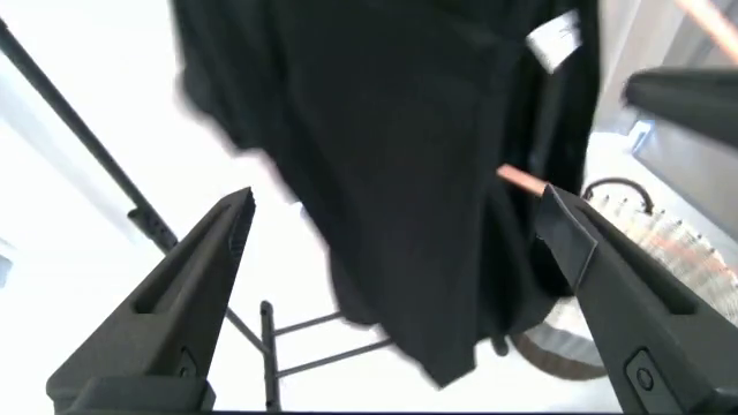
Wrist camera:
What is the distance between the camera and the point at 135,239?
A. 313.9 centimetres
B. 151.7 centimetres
B. 151.7 centimetres
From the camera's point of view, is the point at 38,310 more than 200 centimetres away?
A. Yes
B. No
B. No
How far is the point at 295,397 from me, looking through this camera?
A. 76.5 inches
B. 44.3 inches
B. 44.3 inches
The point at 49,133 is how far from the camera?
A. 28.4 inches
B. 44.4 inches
B. 44.4 inches
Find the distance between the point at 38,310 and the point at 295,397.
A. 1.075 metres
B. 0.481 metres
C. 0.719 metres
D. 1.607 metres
A. 1.075 metres
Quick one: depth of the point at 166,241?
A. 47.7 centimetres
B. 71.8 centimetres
B. 71.8 centimetres
